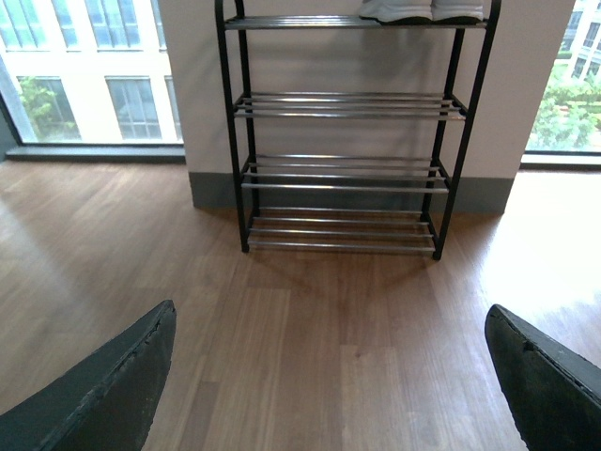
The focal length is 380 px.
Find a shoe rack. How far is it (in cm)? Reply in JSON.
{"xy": [285, 227], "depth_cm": 112.5}
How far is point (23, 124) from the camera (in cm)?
159.1
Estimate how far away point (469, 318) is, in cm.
79.4
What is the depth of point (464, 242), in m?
1.045
